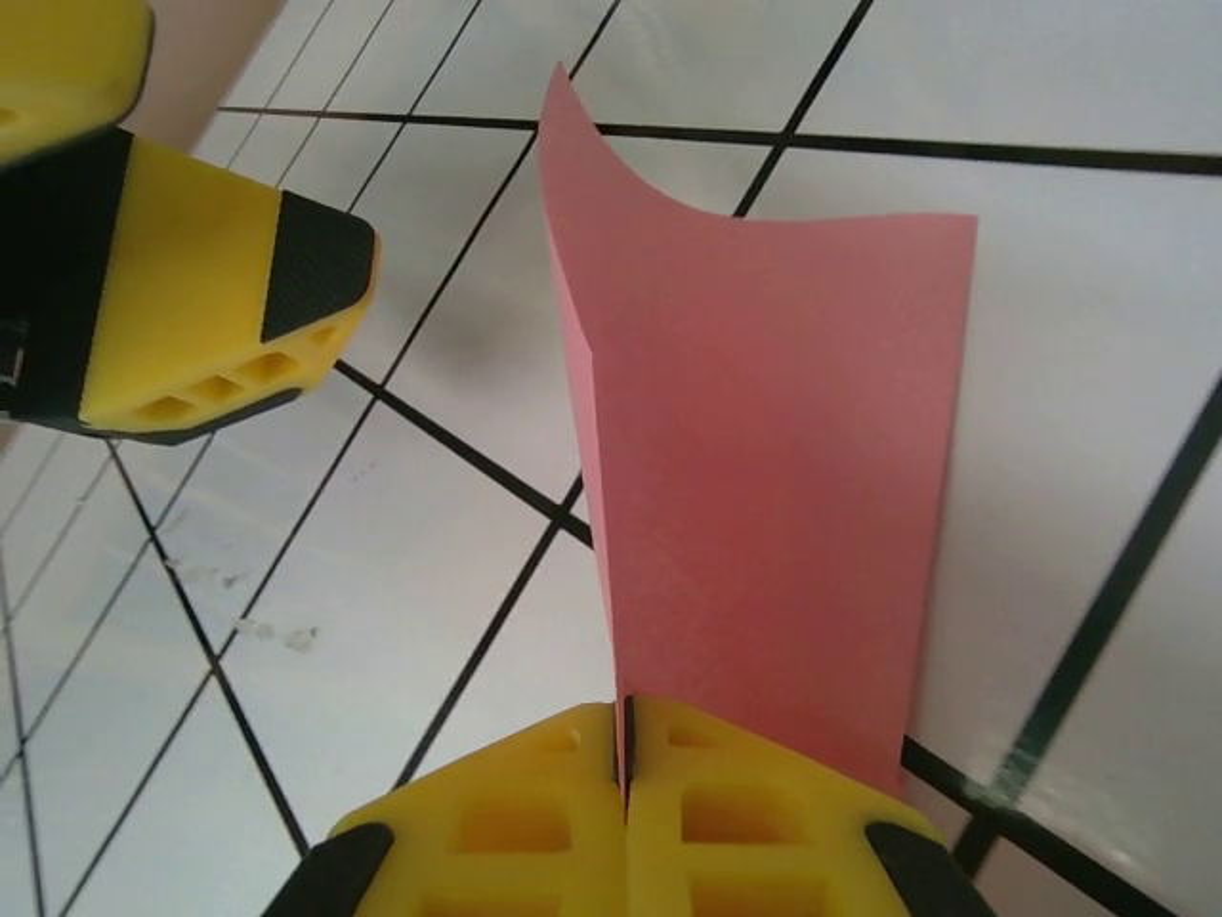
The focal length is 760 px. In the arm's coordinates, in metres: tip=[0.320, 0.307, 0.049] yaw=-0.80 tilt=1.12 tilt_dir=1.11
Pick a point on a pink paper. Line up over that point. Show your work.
Pink paper: pixel (766, 367)
Where the gripper would land: (765, 783)
Offset right in the image ≈ 0.014 m
Offset up in the image ≈ 0.072 m
Image right, in the arm's axes = (cos(yaw), sin(yaw)) = (cos(-0.80), sin(-0.80)) = (0.697, -0.717)
Image up, in the arm's axes = (-sin(yaw), cos(yaw)) = (0.717, 0.697)
Move = offset right · image right + offset up · image up = 0.014 · (0.697, -0.717) + 0.072 · (0.717, 0.697) = (0.061, 0.040) m
New position = tip + move = (0.320, 0.307) + (0.061, 0.040) = (0.381, 0.347) m
Length of the move = √(0.061² + 0.040²) = 0.073 m
Lined up before the move (within 0.02 m)? 0.073 ≥ 0.02, so no
